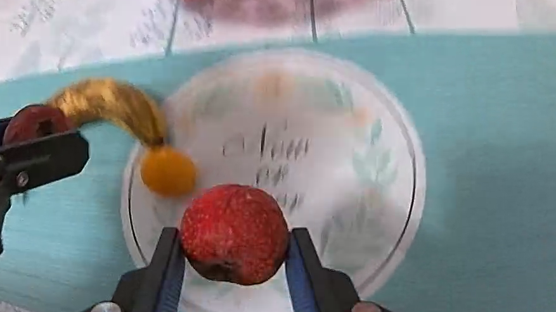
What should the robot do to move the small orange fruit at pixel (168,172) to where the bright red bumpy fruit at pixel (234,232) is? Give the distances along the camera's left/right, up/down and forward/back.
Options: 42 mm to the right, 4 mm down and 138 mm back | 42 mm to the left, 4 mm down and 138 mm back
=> 42 mm to the right, 4 mm down and 138 mm back
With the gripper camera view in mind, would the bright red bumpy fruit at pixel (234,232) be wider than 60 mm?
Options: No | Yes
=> No
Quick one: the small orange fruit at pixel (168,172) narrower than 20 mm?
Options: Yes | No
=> No
